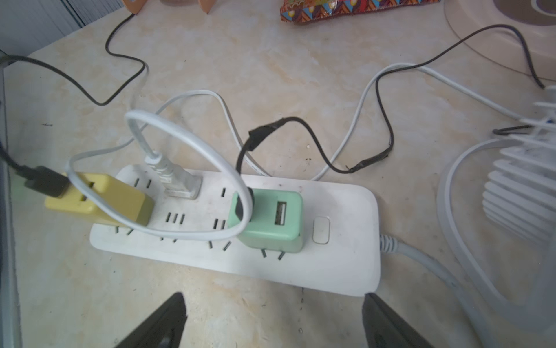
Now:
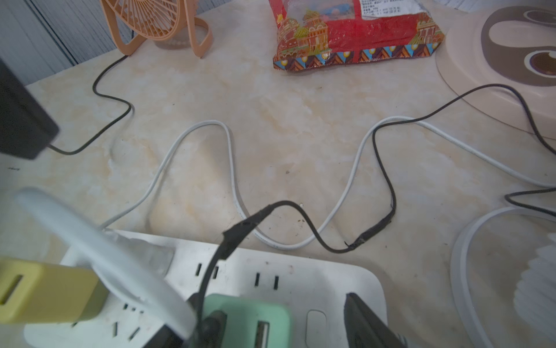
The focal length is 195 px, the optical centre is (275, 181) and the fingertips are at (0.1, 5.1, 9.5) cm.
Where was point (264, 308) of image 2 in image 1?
[282, 194]
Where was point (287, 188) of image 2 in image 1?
[295, 133]
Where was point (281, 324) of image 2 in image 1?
[295, 205]
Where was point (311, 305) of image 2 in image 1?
[317, 213]
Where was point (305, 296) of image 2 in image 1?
[312, 207]
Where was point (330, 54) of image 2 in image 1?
[337, 3]
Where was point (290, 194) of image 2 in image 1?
[298, 138]
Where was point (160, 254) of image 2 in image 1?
[192, 178]
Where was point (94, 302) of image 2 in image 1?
[144, 212]
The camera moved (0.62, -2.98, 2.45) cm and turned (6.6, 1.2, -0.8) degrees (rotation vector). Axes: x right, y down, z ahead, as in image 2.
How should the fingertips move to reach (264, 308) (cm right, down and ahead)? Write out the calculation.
Same point in image 1: (282, 194)
Lens distortion: small, but non-square pixels can throw off triangulation
Depth by eye ≈ 8.3 cm
Right of the camera ≈ -0.4 cm
Down from the camera ≈ 5.0 cm
From the fingertips = (right, down, depth) - fingertips = (-0.4, 5.0, 8.3) - (0.1, 5.1, 9.5) = (-0.5, -0.1, -1.2) cm
Would closing now pinch that exact spot? yes
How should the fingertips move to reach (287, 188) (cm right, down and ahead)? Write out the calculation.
Same point in image 1: (295, 133)
Lens distortion: small, but non-square pixels can throw off triangulation
Depth by eye ≈ 18.4 cm
Right of the camera = (x - centre x) · depth / focal length = (287 - 275) · 18.4 / 195 = 1.1 cm
Down from the camera = (y - centre y) · depth / focal length = (188 - 181) · 18.4 / 195 = 0.7 cm
From the fingertips = (right, down, depth) - fingertips = (1.1, 0.7, 18.4) - (0.1, 5.1, 9.5) = (1.0, -4.4, 8.9) cm
Would closing now pinch that exact spot? no
